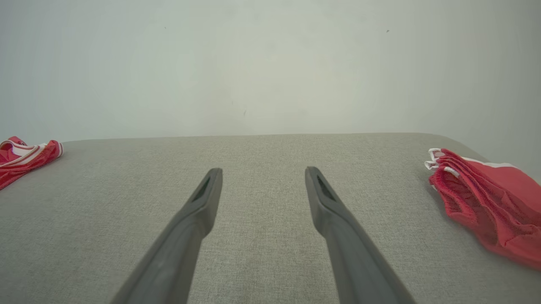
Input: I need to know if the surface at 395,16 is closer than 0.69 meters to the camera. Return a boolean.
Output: true
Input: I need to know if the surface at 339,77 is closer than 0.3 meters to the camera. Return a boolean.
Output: false
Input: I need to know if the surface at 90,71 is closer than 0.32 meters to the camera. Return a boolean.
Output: false
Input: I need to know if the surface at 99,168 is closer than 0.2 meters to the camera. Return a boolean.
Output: false
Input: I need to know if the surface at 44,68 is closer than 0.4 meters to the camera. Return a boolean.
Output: false
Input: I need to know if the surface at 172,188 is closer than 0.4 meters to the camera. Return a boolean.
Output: true
